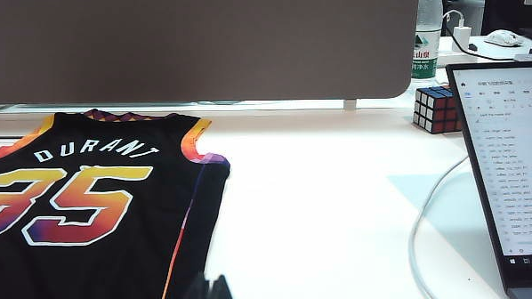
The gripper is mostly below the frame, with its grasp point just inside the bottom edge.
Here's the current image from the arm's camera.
Laterally, the laptop at 501,180 lies away from the gripper tips by 8.6 inches right.
To be level with the laptop at 501,180, the gripper must still advance 8.6 inches.
